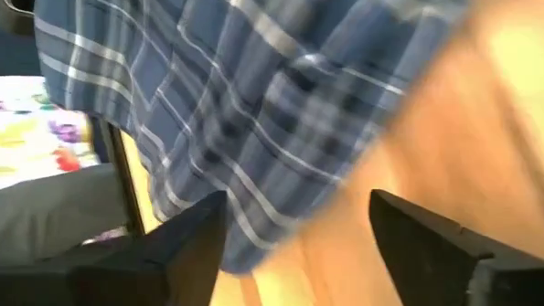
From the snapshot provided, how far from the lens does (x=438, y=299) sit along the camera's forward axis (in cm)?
6.9

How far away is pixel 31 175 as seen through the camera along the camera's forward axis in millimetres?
1396

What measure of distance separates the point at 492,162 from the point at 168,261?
0.103 metres

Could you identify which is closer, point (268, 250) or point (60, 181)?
point (268, 250)

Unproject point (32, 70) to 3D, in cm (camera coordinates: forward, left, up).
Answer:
(163.0, 132.8, 45.6)

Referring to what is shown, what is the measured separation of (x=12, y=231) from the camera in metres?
0.593

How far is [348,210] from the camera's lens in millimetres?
128

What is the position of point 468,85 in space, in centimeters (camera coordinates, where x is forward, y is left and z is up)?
(10.0, -6.7, 2.3)

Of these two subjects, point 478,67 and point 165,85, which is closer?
point 478,67

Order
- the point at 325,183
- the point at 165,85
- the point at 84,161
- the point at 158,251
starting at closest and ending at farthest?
1. the point at 158,251
2. the point at 325,183
3. the point at 165,85
4. the point at 84,161

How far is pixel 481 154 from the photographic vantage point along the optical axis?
9.9 cm

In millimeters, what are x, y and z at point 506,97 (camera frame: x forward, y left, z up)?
(94, -75, 18)

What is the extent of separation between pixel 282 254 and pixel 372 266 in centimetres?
4.6

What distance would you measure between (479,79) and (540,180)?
0.036 meters

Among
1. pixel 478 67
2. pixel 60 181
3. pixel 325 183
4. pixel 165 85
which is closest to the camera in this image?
pixel 478 67

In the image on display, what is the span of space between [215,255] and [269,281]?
0.076m

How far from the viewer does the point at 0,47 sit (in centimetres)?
156.5

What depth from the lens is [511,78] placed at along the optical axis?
0.093 m

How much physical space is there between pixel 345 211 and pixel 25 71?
6.778 ft

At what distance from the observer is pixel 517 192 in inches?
3.72

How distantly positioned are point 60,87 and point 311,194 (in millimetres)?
152

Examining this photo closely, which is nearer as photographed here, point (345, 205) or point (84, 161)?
point (345, 205)

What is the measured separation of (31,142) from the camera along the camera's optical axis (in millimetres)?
1458
